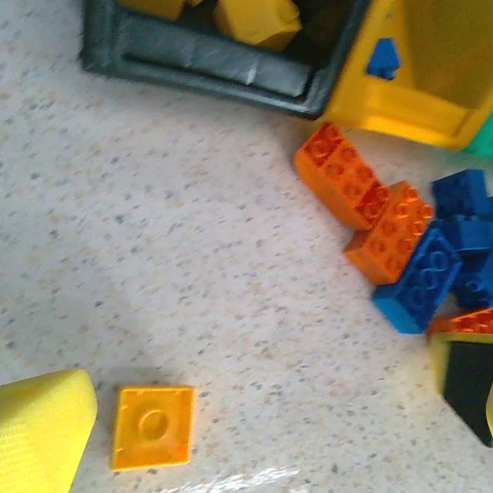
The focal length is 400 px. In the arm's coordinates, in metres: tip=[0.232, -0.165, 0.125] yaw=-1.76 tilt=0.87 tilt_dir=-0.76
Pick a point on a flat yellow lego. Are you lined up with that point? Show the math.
Flat yellow lego: at (153, 425)
Going straight down, the gripper lands at: (163, 365)
Error right in the image ≈ -0.005 m
Error up in the image ≈ -0.024 m
Image right, in the arm's axes = (cos(yaw), sin(yaw)) = (cos(-1.76), sin(-1.76)) = (-0.188, -0.982)
Image up, in the arm's axes = (-sin(yaw), cos(yaw)) = (0.982, -0.188)
Move = error right · image right + error up · image up = -0.005 · (-0.188, -0.982) + (-0.024) · (0.982, -0.188) = (-0.023, 0.009) m
Goal = tip + move = (0.232, -0.165) + (-0.023, 0.009) = (0.209, -0.156) m
Distance to move = √((-0.023)² + 0.009²) = 0.025 m
Lined up (within 0.02 m)? 0.025 ≥ 0.02, so no
